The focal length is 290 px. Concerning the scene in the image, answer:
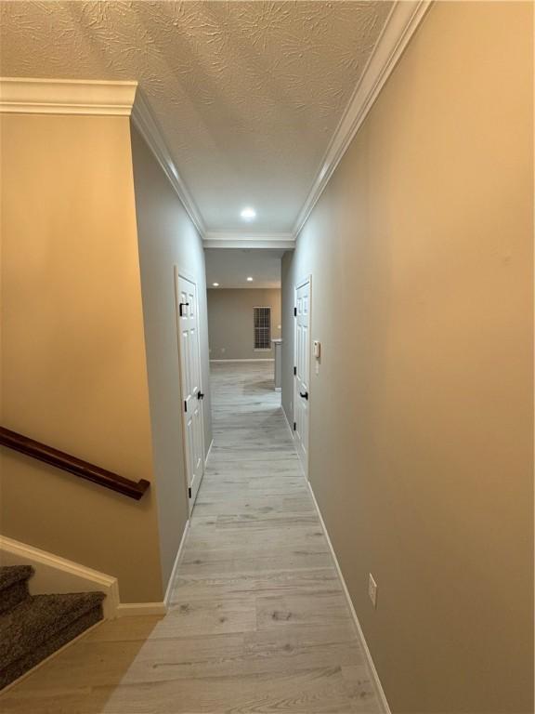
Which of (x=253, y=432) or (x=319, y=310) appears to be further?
(x=253, y=432)

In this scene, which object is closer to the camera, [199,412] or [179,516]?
[179,516]

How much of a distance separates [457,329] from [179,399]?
1930 mm

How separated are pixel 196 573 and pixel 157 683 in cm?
60

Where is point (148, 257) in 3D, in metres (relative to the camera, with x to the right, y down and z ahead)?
(-0.64, -0.53, 1.57)

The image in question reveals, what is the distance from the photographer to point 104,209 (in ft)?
4.53

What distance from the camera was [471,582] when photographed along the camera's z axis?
29.3 inches

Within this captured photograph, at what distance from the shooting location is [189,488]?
8.20ft

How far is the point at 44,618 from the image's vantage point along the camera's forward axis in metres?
1.48

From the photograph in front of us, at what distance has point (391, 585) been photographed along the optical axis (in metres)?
1.18

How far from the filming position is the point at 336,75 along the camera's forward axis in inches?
47.2

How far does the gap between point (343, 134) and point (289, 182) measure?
0.74 meters

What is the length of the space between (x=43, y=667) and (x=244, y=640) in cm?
99

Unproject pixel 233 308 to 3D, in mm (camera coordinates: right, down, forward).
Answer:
(-1187, -1708, 10188)

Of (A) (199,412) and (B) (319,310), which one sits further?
(A) (199,412)

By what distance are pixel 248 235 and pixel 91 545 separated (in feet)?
11.0

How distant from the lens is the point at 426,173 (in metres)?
0.90

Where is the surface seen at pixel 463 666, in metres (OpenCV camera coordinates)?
(0.53, 0.83, 0.78)

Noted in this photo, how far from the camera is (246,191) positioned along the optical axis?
2.37m

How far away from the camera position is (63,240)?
1385 mm

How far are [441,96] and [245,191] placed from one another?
1797mm

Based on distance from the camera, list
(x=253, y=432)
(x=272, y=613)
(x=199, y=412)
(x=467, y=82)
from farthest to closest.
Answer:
(x=253, y=432)
(x=199, y=412)
(x=272, y=613)
(x=467, y=82)

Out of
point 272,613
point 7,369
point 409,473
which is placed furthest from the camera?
point 272,613
